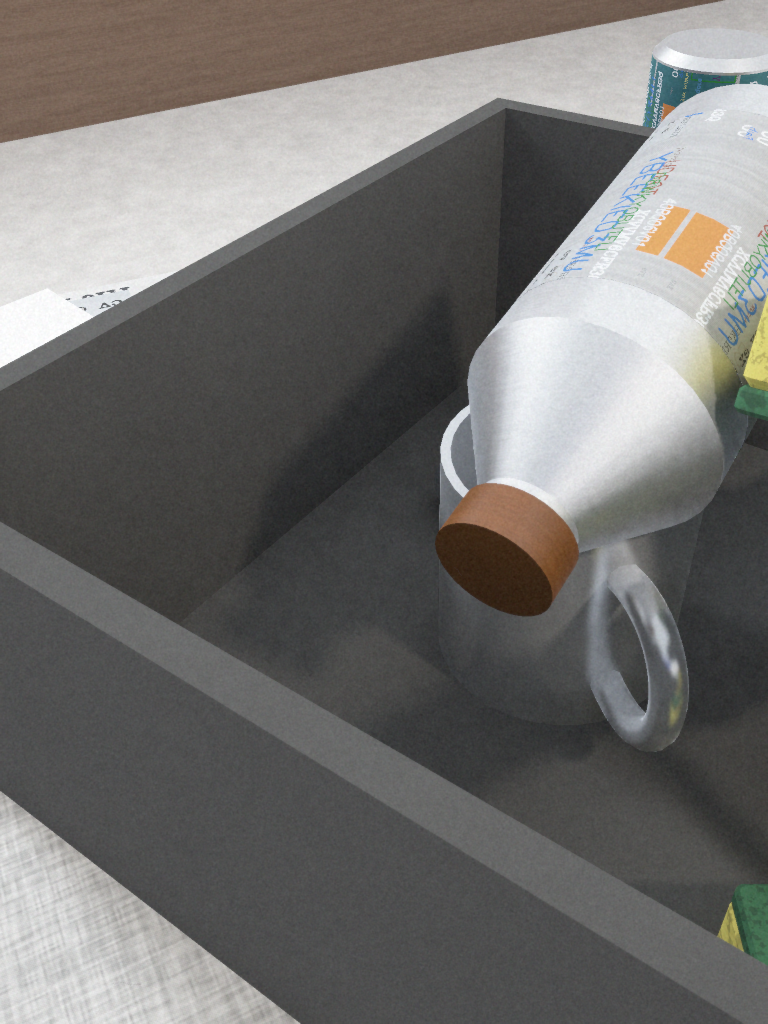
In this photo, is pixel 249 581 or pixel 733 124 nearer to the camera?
pixel 733 124

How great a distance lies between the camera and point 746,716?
31.4 centimetres

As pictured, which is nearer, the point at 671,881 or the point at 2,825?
the point at 671,881

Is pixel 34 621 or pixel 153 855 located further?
pixel 153 855

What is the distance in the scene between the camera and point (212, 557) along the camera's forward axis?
0.353 metres

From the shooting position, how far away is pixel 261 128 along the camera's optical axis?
116.48 inches

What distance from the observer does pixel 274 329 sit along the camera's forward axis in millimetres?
335

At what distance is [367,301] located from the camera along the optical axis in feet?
1.227

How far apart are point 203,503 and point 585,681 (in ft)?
0.452

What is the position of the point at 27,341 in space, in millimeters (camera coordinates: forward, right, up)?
(373, -133, 63)

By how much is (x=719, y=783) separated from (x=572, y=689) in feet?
0.165

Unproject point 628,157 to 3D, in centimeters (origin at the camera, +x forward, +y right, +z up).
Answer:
(38.5, 9.4, 13.6)

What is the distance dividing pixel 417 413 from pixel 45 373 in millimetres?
204

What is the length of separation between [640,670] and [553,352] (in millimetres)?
122

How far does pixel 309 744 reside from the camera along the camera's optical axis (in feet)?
0.548

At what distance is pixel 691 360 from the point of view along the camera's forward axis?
223 millimetres

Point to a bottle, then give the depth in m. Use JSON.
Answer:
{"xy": [621, 361], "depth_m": 0.221}

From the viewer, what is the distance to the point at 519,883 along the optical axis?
147mm
